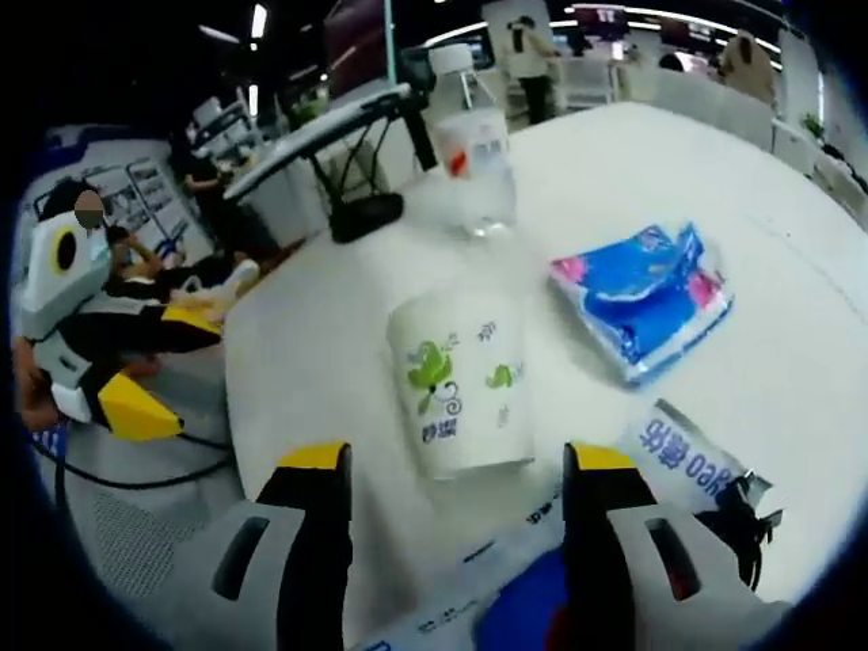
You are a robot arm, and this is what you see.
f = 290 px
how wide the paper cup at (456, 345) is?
55 mm
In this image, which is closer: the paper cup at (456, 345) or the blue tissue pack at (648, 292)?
the paper cup
